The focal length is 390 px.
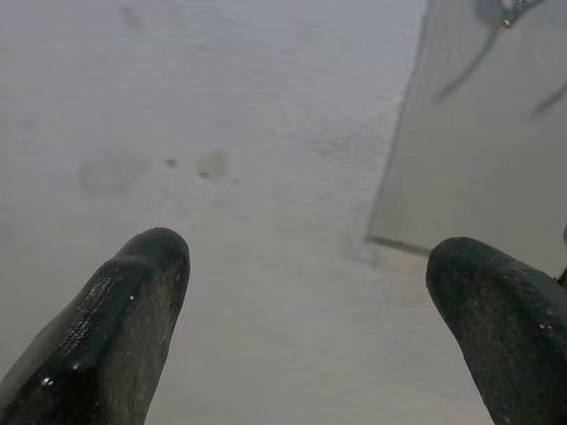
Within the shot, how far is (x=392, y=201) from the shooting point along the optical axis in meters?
0.298

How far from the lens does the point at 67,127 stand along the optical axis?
346 mm

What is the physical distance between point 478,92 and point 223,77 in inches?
7.35

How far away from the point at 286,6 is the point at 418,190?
0.547 ft

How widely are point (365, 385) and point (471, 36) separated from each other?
0.957 feet

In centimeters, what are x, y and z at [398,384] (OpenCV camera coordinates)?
(10.1, 15.2, 33.8)

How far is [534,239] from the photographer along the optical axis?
280mm

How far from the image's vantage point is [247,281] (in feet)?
1.132

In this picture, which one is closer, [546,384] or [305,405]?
[546,384]

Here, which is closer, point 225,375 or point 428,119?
point 428,119

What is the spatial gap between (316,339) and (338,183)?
0.468 feet

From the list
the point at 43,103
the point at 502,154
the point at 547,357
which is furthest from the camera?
the point at 43,103

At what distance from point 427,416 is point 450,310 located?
12.01 inches

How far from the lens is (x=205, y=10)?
0.296m

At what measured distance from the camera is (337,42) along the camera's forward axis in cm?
28.0

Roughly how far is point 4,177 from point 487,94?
42.9 cm

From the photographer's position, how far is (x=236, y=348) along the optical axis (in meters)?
0.366

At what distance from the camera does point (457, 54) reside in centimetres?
26.3

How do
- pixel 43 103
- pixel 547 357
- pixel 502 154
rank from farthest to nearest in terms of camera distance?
pixel 43 103, pixel 502 154, pixel 547 357

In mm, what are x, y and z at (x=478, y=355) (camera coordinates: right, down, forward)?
(42, 31, 81)

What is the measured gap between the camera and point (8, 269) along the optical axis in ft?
1.331

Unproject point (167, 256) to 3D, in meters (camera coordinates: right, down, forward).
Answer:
(-0.026, 0.010, 0.088)
